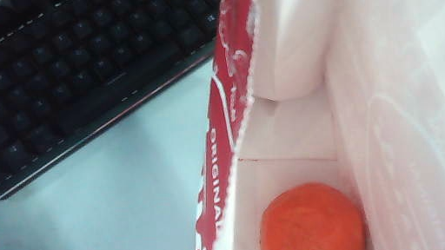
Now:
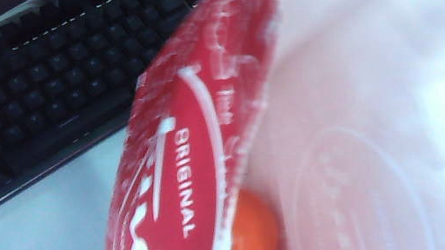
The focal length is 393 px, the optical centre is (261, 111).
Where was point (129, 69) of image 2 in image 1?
[175, 22]
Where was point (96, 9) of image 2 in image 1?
out of view
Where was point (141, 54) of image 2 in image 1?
[185, 4]
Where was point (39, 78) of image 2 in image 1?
[83, 34]
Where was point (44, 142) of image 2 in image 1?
[94, 101]
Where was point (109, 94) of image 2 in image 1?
[156, 48]
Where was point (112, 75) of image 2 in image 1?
[157, 28]
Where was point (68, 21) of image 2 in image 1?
out of view
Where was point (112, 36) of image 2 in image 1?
out of view
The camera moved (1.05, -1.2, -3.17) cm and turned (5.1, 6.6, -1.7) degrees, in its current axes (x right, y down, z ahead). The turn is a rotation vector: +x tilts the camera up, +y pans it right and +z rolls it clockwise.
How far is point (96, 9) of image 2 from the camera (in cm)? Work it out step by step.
In image 1: out of view, so can't triangulate
Depth by eye: about 39.8 cm
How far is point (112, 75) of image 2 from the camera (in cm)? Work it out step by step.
In image 1: (157, 28)
Lens distortion: small
Corrected for the turn = (157, 28) rotated by (-5.1, -6.6, 1.7) degrees = (111, 58)
Shift in y = 58 - 75 = -17 px
Pixels from centre = 58 - 111 = -53 px
Depth = (focal length * move down - pixels from centre * move ahead) / shift = (393 * (-1.2) - (-53) * (-3.17)) / (-17) = (-471.6 - 168.01) / (-17) = -639.61 / (-17) = 37.6 cm
